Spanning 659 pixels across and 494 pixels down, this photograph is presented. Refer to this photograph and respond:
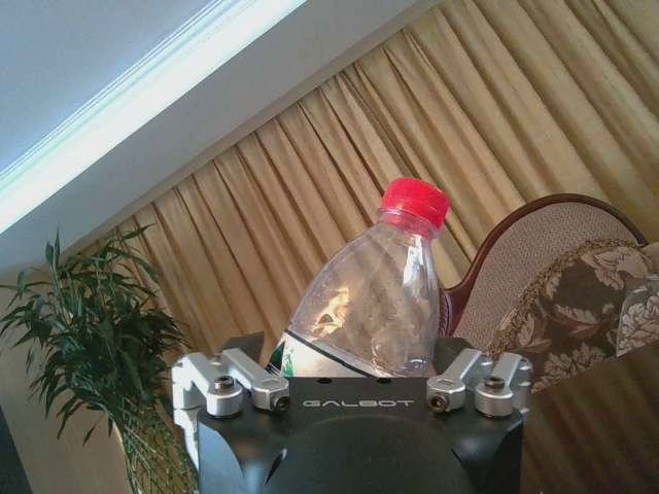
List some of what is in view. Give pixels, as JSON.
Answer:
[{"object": "bottle", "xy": [371, 298]}]

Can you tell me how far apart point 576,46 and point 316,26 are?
1.363m

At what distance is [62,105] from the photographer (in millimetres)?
1825

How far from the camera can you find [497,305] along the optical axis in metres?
1.595

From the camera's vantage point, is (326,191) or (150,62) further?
(326,191)

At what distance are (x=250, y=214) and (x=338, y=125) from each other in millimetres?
771

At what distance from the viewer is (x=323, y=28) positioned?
189.0 cm

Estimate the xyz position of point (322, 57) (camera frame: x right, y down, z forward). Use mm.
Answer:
(-12, -1018, 2119)

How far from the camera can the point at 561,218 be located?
157.2cm

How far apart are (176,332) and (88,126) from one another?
3.756 feet

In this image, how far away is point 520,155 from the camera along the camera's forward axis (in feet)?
7.041

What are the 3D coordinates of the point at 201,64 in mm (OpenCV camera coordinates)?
(-549, -824, 1778)

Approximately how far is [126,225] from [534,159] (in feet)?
8.588

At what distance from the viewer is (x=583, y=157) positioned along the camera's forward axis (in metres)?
2.050

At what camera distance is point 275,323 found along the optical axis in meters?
2.480

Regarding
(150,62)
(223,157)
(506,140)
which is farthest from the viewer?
(223,157)

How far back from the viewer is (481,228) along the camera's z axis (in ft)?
7.162

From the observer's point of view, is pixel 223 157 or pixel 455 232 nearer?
pixel 455 232
